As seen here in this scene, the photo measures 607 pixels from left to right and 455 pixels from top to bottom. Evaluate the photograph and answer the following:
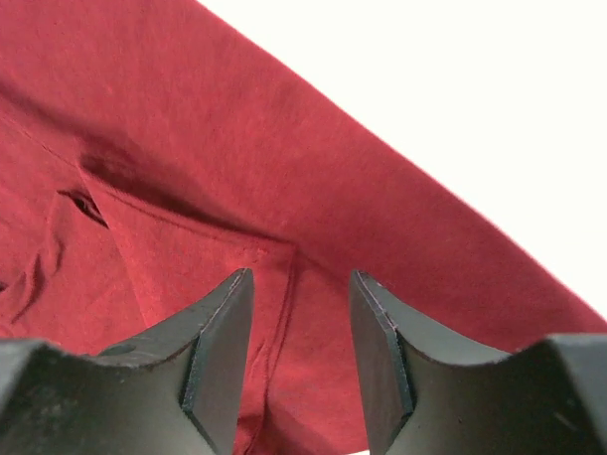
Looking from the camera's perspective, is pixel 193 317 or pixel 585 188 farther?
pixel 585 188

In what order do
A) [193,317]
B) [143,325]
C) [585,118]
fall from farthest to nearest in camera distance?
1. [143,325]
2. [585,118]
3. [193,317]

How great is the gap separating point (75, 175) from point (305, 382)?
0.508 feet

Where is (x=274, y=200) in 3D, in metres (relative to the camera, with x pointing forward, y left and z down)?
(0.169, 0.012, -0.012)

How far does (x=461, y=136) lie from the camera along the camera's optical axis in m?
0.146

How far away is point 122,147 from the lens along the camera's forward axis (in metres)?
0.175

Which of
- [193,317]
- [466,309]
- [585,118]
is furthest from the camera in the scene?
[466,309]

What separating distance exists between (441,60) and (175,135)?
11.0cm

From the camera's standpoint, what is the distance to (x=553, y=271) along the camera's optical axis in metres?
0.159

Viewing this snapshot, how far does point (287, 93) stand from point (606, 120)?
0.114m

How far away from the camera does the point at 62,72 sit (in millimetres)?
167

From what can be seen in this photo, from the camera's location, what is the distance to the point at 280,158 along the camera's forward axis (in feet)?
0.532

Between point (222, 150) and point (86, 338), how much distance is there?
14.5 centimetres

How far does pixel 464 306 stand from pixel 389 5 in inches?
4.88

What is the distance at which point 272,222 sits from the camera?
17.3 centimetres

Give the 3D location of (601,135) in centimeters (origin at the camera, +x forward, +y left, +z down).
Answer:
(13.7, -10.5, -3.2)

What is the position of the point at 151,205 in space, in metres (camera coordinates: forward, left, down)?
(0.171, 0.067, -0.010)

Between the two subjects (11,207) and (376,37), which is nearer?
(376,37)

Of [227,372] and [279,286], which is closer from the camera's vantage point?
[227,372]

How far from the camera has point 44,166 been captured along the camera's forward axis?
188mm

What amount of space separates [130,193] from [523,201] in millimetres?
163

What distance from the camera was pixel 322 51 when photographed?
0.144 metres

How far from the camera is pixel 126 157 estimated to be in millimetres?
176
